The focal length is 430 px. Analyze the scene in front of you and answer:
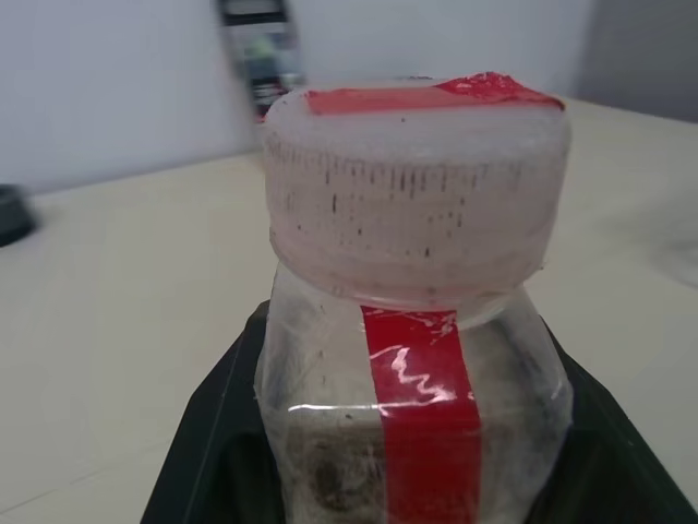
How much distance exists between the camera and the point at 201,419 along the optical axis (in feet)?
0.201

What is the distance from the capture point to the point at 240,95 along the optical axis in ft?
1.794

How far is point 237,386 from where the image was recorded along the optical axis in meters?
0.065

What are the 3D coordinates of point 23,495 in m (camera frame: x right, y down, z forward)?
(-0.148, 0.104, 0.192)

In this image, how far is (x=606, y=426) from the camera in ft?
0.206

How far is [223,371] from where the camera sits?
0.224ft

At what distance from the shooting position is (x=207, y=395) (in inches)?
2.57

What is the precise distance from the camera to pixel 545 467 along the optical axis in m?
0.063

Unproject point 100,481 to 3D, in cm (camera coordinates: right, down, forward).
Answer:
(-11.4, 10.0, 19.5)

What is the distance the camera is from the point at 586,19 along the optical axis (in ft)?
2.583

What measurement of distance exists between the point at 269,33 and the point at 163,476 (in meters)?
0.540

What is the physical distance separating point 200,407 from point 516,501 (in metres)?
0.049

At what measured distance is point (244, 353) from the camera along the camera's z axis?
0.069m

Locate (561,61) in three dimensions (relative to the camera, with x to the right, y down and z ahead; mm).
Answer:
(394, -379, 800)

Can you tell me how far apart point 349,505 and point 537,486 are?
0.028 meters
